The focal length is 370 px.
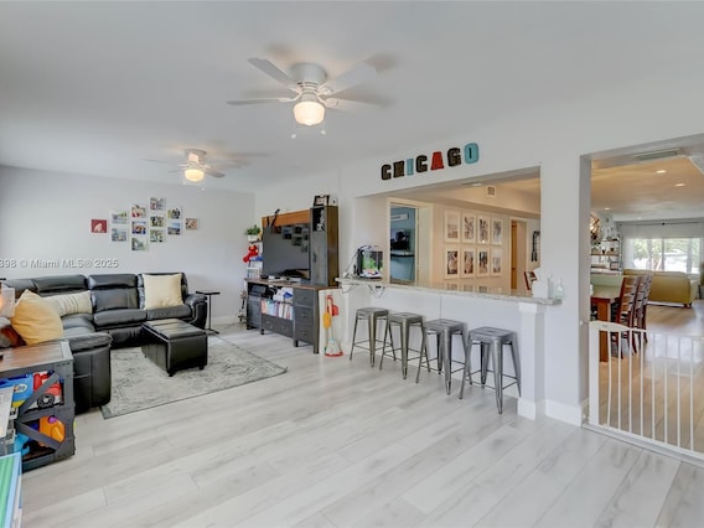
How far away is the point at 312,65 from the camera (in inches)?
90.0

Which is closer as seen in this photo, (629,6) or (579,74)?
(629,6)

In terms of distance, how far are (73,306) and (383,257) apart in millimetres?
4210

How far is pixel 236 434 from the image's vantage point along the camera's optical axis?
266 centimetres

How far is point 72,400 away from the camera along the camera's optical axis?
243 cm

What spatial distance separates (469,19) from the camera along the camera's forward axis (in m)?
1.85

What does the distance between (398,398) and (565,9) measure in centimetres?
290

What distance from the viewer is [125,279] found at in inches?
221

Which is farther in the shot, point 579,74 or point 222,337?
point 222,337

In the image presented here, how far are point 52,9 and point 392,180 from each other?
3.17 m

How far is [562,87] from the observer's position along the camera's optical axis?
2.59 m

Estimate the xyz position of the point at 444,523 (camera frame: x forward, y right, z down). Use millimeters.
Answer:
(1781, 443, 1243)

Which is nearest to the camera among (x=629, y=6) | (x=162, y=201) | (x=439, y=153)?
(x=629, y=6)

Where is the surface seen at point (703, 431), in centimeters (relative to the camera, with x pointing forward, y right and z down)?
(267, 254, 121)

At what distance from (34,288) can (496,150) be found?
5.82 m

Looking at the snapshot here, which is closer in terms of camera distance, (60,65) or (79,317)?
(60,65)

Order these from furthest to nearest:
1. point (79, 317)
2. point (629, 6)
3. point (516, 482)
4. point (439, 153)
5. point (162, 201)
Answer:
point (162, 201), point (79, 317), point (439, 153), point (516, 482), point (629, 6)

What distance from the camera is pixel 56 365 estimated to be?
240cm

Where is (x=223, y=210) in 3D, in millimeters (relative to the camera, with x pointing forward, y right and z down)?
(6896, -2357, -991)

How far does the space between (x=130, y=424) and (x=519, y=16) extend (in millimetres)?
3619

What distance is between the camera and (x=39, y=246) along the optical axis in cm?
525

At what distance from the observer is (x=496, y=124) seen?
3311 mm

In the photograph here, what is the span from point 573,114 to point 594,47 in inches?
32.8
